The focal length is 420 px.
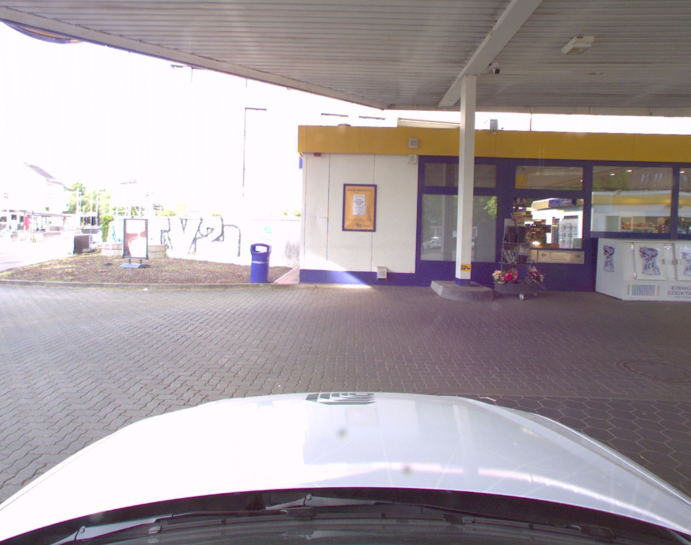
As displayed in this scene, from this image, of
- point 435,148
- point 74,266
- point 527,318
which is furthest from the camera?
point 74,266

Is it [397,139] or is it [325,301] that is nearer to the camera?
[325,301]

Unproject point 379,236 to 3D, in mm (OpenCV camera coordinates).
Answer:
(751, -826, 9345)

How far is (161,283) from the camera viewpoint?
388 inches

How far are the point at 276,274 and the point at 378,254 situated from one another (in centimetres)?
386

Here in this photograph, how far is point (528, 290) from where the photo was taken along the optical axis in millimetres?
8272

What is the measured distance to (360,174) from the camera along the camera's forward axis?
30.2 feet

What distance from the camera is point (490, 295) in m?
8.10

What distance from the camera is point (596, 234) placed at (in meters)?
9.33

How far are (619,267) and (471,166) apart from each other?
363 centimetres

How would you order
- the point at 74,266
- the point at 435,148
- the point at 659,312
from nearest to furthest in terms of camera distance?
1. the point at 659,312
2. the point at 435,148
3. the point at 74,266

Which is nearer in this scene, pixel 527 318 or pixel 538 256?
pixel 527 318

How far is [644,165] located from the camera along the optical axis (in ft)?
30.1

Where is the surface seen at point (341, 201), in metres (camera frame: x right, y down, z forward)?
(-0.09, -1.60, 9.26)

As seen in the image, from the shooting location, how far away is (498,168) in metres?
9.20

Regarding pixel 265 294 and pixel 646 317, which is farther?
pixel 265 294

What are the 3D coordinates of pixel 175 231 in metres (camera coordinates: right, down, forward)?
(-7.54, -1.82, 18.16)

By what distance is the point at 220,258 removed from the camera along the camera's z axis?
53.7ft

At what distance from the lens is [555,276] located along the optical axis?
943cm

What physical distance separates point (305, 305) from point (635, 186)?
1179 cm

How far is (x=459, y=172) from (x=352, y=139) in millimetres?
2427

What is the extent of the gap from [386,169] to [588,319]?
485 cm

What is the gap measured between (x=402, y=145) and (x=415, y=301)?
3477 mm
